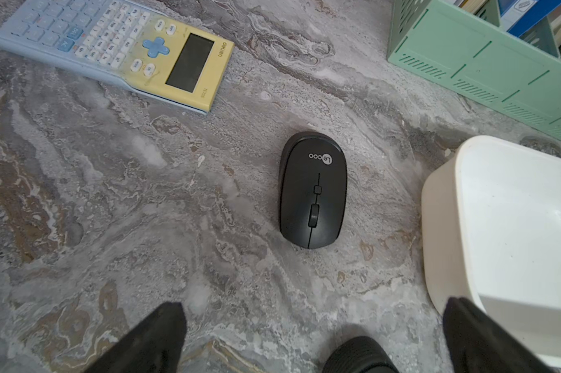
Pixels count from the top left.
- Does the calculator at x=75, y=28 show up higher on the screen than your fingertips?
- yes
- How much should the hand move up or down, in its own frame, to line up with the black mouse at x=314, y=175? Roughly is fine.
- 3 cm down
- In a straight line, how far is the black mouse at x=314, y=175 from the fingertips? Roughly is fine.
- 13 cm
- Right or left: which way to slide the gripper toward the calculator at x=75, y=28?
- left
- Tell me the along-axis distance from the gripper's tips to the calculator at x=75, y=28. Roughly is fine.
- 18 cm
